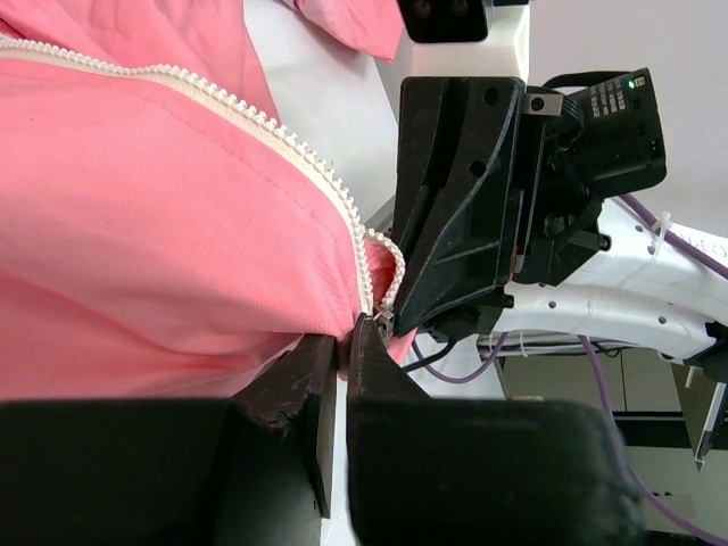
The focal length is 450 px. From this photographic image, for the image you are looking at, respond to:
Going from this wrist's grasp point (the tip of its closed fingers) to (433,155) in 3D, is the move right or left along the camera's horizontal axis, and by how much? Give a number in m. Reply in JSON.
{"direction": "right", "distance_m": 0.039}

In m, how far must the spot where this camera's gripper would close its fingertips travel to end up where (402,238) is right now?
0.06

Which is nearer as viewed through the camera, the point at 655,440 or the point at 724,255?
the point at 724,255

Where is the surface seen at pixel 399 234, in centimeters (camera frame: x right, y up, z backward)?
(1.6, 1.9, -19.8)

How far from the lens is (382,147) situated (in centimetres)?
62.3

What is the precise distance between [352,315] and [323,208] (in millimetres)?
32

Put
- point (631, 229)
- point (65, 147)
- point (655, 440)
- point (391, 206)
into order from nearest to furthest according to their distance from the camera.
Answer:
point (65, 147), point (631, 229), point (391, 206), point (655, 440)

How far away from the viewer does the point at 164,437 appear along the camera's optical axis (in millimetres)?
32

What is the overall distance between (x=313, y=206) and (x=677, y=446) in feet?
12.22

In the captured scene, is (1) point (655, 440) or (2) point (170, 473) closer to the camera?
(2) point (170, 473)

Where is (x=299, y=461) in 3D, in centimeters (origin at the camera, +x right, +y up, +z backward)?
(-0.9, -2.6, -6.2)

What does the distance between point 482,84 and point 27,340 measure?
19.8 centimetres

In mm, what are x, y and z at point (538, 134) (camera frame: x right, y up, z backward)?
(86, 70, -218)

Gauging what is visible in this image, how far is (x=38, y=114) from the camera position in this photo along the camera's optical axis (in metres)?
0.11

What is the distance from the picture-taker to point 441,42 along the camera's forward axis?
22.2cm

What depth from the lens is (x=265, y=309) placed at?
0.373 feet

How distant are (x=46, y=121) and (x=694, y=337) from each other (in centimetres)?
48.7

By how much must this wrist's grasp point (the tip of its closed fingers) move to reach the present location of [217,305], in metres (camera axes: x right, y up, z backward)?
(-0.031, 0.009, 0.035)

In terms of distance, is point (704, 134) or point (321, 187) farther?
point (704, 134)

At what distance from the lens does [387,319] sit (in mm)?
177

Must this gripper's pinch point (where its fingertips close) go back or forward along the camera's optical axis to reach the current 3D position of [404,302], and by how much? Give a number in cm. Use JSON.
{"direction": "forward", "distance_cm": 3.2}

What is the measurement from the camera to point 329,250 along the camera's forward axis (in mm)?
122

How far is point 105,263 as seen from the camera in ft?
0.36

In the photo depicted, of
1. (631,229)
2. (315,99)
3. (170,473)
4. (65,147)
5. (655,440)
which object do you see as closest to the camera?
(170,473)

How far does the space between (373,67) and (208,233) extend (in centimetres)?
60.4

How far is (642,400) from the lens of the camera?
2970mm

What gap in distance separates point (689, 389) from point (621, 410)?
259.2 cm
